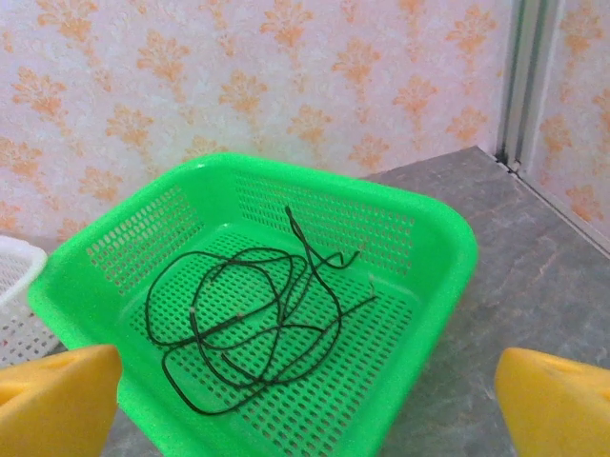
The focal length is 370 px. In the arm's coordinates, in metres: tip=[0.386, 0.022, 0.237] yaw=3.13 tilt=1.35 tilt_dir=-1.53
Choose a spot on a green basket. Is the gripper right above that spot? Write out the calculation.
Green basket: pixel (429, 221)
Where the gripper would land: below the picture
Error right in the picture ≈ 0.073 m
Error up in the picture ≈ 0.196 m
Picture right, in the arm's axes = (cos(yaw), sin(yaw)) = (cos(3.13), sin(3.13)) = (-1.000, 0.012)
Picture up, in the arm's axes = (-sin(yaw), cos(yaw)) = (-0.012, -1.000)
Move = error right · picture right + error up · picture up = 0.073 · (-1.000, 0.012) + 0.196 · (-0.012, -1.000) = (-0.075, -0.195) m
Goal = tip + move = (0.386, 0.022) + (-0.075, -0.195) = (0.311, -0.173) m
Length of the move = √((-0.075)² + (-0.195)²) = 0.209 m
Lined up (within 0.02 m)? 0.209 ≥ 0.02, so no
